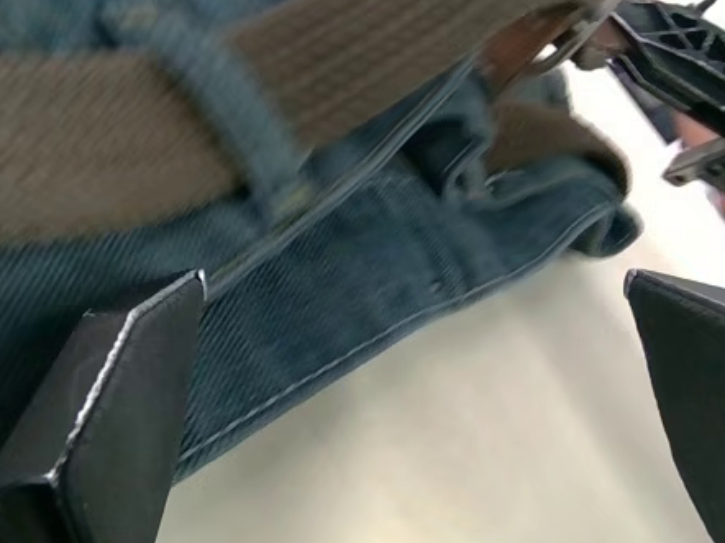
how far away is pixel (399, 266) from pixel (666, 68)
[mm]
147 mm

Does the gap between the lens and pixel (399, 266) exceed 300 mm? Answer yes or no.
No

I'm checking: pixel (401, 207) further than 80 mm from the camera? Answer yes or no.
Yes

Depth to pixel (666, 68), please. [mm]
231 mm

